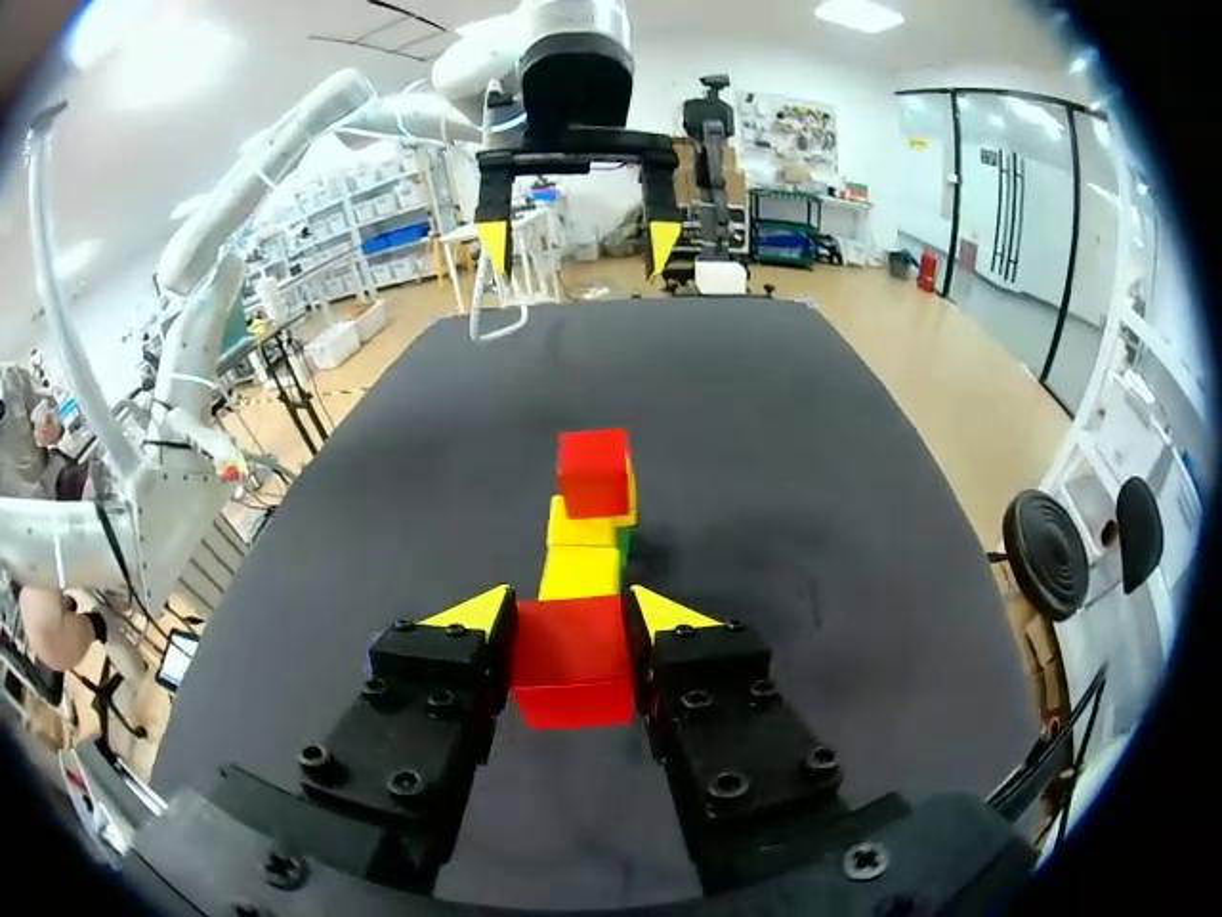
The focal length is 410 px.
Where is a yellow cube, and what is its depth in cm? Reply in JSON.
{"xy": [575, 572], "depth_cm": 16.3}
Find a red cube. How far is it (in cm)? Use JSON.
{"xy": [592, 467], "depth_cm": 17.0}
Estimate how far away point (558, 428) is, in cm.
39.2
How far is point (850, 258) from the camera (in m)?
3.328
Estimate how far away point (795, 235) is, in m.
3.147
